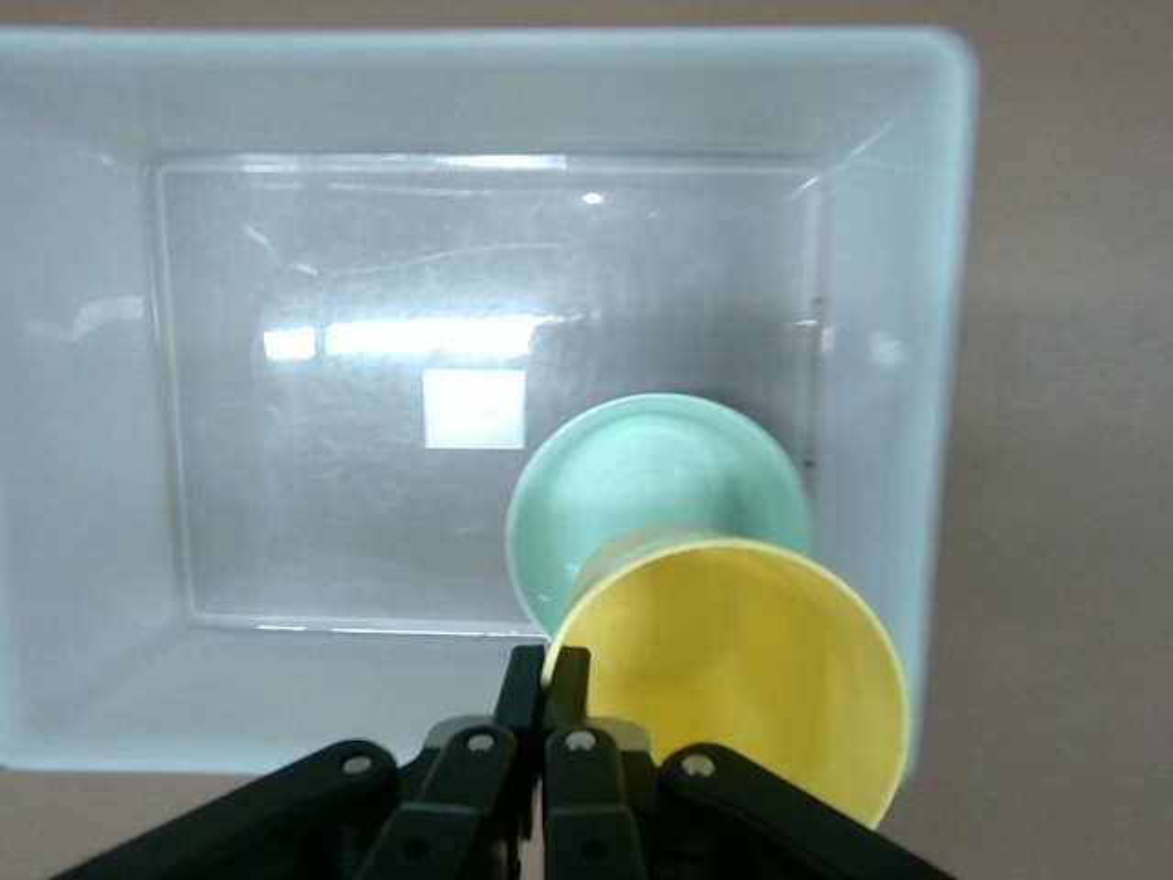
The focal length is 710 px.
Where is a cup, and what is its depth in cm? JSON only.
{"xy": [726, 640], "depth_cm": 22.9}
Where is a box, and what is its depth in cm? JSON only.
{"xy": [323, 274], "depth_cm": 31.5}
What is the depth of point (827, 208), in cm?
30.5
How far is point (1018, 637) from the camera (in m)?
0.332
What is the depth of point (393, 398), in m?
0.323
